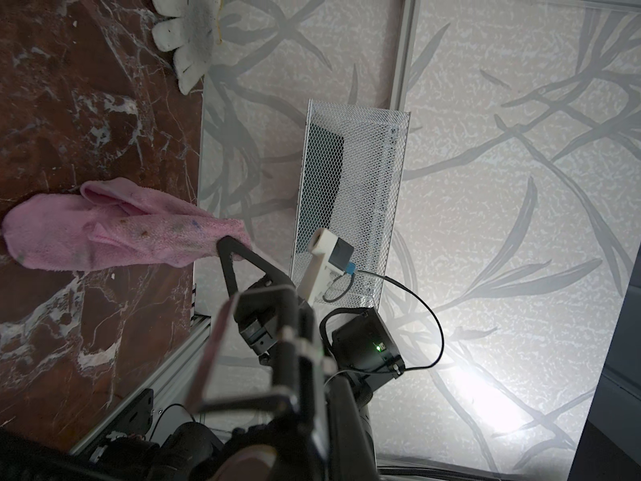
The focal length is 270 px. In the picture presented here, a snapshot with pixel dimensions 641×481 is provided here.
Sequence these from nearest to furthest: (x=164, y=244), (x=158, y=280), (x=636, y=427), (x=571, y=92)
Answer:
1. (x=164, y=244)
2. (x=158, y=280)
3. (x=571, y=92)
4. (x=636, y=427)

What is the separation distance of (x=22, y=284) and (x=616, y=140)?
0.959 meters

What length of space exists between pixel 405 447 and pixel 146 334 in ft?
2.149

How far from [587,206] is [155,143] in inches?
32.95

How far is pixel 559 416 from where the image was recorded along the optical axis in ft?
2.096

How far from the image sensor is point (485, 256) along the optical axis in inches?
23.62

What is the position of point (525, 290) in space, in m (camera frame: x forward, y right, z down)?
(0.605, 0.466, 0.105)

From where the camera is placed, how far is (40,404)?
0.274 metres

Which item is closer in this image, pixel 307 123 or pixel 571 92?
pixel 307 123

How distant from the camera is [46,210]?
0.799 feet

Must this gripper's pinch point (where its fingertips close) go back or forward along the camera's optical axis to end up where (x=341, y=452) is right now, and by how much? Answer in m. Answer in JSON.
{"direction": "back", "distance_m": 0.032}

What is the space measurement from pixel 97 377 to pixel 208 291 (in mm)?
314

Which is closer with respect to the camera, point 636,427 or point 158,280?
point 158,280

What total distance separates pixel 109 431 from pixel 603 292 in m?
0.951

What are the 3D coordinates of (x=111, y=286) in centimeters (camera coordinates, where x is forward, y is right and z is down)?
(34.4, -26.3, 5.4)

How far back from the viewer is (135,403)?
409 mm

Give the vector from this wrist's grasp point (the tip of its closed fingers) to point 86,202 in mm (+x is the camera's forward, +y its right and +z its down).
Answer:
(175, -233, -85)

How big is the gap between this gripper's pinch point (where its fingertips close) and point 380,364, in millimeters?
239

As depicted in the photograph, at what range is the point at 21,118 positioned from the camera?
22.7 centimetres

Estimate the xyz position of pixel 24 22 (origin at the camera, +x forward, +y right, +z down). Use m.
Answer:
(0.220, -0.237, -0.163)

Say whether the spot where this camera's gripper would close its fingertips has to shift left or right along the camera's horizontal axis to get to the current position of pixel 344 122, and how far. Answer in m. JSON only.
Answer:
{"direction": "right", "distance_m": 0.043}

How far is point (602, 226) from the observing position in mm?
573

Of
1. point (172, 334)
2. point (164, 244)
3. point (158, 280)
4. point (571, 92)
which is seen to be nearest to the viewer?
point (164, 244)

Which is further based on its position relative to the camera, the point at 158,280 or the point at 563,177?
the point at 563,177

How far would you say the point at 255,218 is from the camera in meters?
0.620

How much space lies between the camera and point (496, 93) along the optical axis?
1.805 feet

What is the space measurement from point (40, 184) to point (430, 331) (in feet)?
2.255
